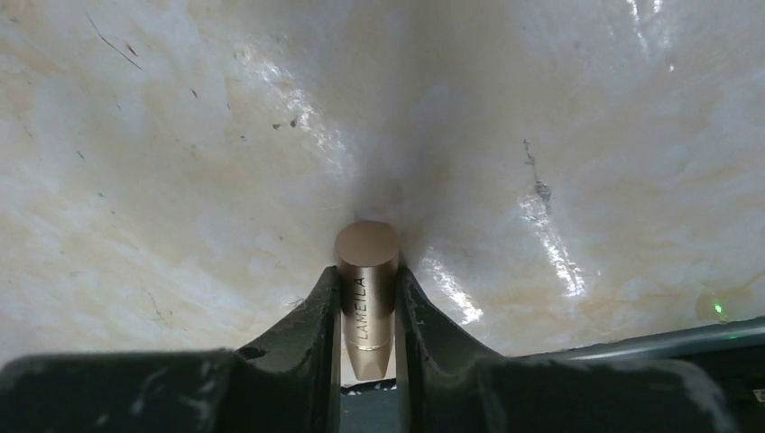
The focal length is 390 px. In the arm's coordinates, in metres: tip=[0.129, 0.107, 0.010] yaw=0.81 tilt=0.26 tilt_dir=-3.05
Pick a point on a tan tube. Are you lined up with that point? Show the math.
Tan tube: pixel (365, 246)
Going straight down, the gripper lands at: (372, 272)
Error right in the picture ≈ 0.000 m
Error up in the picture ≈ 0.022 m
Picture right, in the arm's axes = (cos(yaw), sin(yaw)) = (cos(0.81), sin(0.81)) = (0.689, 0.724)
Picture up, in the arm's axes = (-sin(yaw), cos(yaw)) = (-0.724, 0.689)
Move = error right · picture right + error up · picture up = 0.000 · (0.689, 0.724) + 0.022 · (-0.724, 0.689) = (-0.016, 0.015) m
Target = tip + move = (0.129, 0.107) + (-0.016, 0.015) = (0.113, 0.122) m
Distance to move = √((-0.016)² + 0.015²) = 0.022 m
Lined up (within 0.02 m)? 0.022 ≥ 0.02, so no
